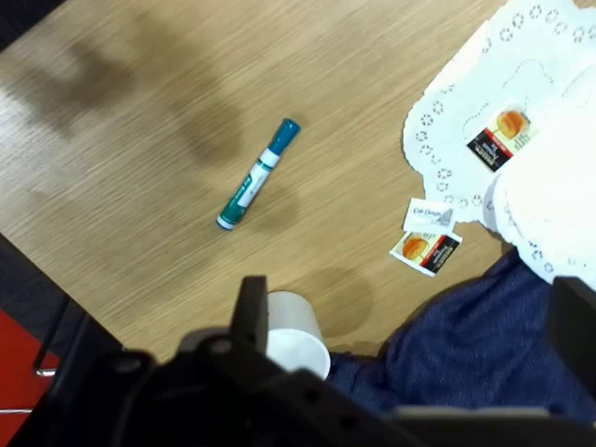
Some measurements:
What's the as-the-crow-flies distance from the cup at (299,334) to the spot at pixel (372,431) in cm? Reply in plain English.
Just about 44.2 cm.
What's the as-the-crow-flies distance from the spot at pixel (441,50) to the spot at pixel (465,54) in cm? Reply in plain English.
Just about 2.3 cm.
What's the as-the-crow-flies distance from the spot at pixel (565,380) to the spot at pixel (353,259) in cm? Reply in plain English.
Just about 28.4 cm.
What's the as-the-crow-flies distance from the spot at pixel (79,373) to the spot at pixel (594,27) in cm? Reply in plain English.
Just about 99.9 cm.
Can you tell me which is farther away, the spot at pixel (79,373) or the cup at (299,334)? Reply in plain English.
The spot at pixel (79,373) is further away.
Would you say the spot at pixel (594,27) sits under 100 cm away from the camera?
yes
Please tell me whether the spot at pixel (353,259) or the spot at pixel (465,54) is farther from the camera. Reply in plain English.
That would be the spot at pixel (353,259).
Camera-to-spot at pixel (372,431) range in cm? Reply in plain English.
Approximately 8.1 cm.
